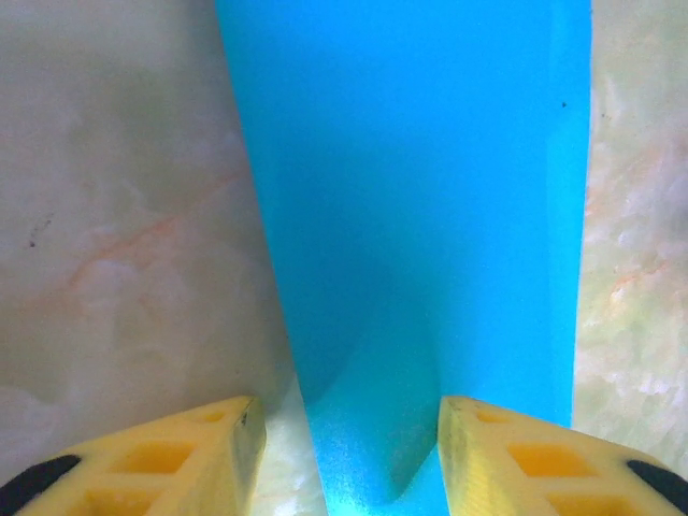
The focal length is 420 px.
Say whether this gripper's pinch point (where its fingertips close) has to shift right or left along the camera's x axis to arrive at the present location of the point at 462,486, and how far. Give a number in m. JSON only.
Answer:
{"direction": "right", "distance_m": 0.021}

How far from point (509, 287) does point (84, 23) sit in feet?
0.37

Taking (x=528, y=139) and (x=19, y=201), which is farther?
(x=528, y=139)

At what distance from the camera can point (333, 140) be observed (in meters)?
0.09

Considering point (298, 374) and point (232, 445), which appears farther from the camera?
point (298, 374)

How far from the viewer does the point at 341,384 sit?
10.0 cm

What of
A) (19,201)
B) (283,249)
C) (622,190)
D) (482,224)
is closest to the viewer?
(19,201)

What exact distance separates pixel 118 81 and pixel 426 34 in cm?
6.3

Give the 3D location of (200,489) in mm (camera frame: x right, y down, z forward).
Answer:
(-21, 33, 60)

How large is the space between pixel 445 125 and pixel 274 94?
41mm

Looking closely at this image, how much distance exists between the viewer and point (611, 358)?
0.15 meters

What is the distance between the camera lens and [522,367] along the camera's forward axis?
12.9 cm

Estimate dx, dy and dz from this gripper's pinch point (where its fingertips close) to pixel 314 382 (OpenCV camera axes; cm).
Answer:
(-0.8, -0.1, 0.2)

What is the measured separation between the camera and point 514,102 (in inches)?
4.19

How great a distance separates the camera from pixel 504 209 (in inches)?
4.39

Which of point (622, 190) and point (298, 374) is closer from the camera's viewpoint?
point (298, 374)

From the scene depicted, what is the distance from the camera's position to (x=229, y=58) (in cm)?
7.6

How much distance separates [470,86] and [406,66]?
0.02 meters

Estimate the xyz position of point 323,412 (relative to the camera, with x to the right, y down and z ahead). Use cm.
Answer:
(-0.5, 3.7, 10.0)

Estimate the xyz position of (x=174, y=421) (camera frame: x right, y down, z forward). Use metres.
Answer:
(-0.031, 0.030, 0.076)

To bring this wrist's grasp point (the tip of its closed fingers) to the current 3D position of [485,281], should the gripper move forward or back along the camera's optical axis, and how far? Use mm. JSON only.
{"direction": "forward", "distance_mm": 18}

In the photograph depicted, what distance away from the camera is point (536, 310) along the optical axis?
12.6cm

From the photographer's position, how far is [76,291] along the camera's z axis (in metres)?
0.07

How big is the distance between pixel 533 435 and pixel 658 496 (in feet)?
0.06

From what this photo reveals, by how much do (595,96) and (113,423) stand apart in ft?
0.48

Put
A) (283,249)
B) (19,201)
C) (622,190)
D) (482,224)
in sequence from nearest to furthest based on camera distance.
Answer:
(19,201) < (283,249) < (482,224) < (622,190)

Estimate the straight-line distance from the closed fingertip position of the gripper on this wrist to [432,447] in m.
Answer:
0.04
